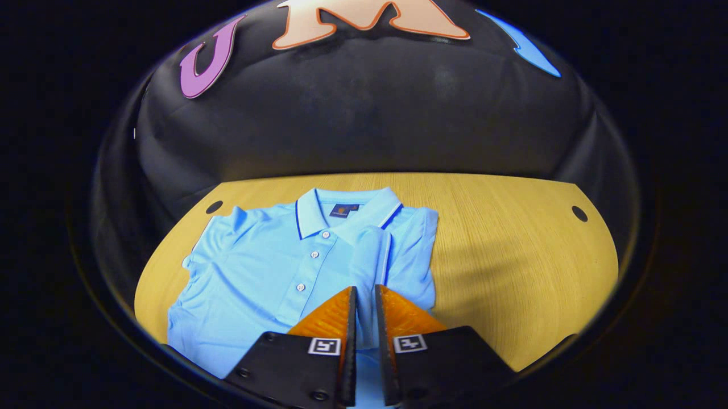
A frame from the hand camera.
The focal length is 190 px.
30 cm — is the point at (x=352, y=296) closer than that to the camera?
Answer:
yes
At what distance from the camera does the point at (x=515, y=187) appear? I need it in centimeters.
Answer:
~27.4 cm
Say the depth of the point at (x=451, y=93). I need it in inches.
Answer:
~8.8 in
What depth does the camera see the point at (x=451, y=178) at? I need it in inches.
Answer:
~12.6 in
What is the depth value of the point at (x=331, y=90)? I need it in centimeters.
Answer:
~24.5 cm
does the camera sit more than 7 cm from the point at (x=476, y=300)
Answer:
yes
